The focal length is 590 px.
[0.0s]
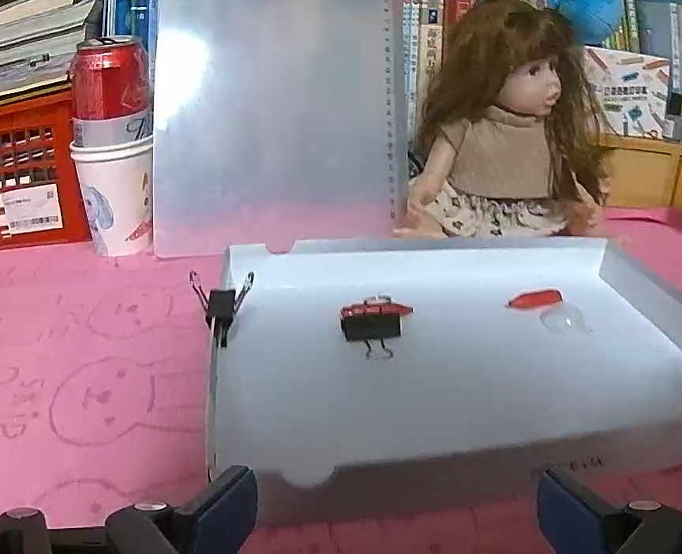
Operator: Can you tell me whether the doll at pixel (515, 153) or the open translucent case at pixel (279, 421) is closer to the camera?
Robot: open translucent case
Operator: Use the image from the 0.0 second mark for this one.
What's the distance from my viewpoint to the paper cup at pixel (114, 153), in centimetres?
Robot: 44.9
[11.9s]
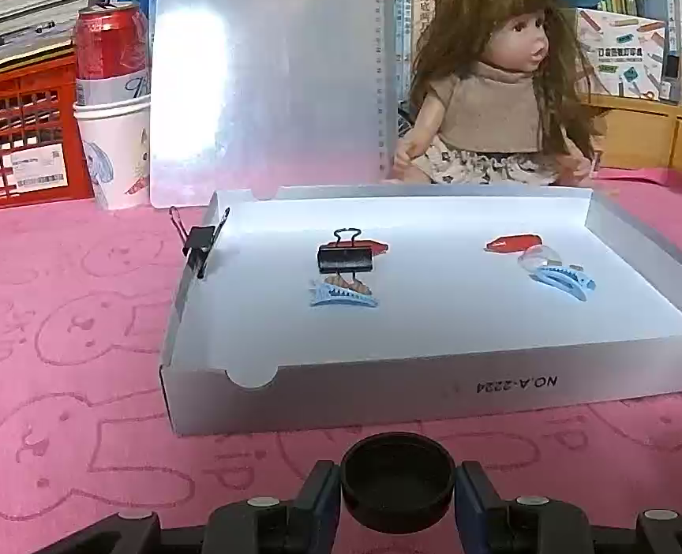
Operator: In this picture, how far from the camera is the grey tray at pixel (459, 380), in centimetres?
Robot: 23.8
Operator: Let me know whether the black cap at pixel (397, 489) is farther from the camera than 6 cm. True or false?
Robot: True
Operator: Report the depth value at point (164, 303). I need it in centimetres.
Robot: 34.5
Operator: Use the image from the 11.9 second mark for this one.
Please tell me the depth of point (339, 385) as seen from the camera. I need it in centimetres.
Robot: 23.2
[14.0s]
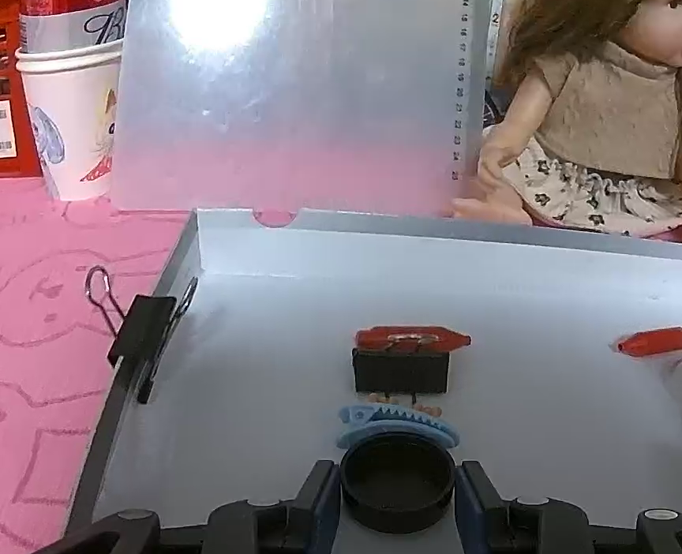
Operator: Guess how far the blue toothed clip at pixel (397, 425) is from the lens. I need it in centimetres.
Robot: 18.0
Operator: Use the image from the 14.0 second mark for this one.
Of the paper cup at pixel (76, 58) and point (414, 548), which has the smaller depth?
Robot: point (414, 548)
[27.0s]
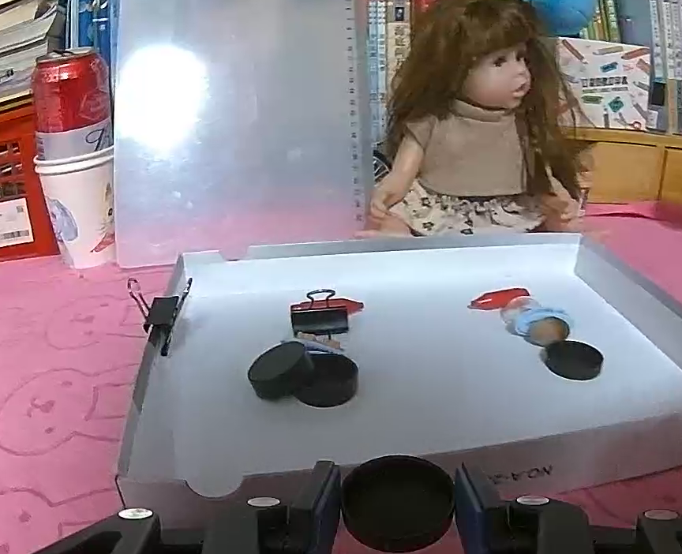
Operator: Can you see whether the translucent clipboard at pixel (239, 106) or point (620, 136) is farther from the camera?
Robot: point (620, 136)
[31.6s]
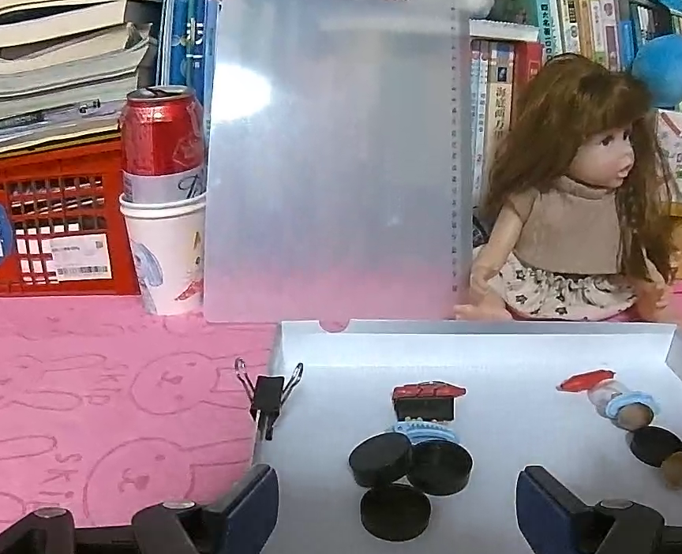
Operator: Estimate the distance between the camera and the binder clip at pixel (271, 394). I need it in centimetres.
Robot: 30.9
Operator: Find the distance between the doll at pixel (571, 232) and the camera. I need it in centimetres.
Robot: 47.6
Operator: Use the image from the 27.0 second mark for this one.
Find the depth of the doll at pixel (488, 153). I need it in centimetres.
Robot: 49.4
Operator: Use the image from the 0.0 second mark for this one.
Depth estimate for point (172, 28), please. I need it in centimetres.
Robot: 47.3
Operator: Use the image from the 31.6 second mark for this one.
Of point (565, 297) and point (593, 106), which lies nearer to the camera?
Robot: point (593, 106)
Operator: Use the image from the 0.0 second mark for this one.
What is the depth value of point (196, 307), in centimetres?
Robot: 39.8
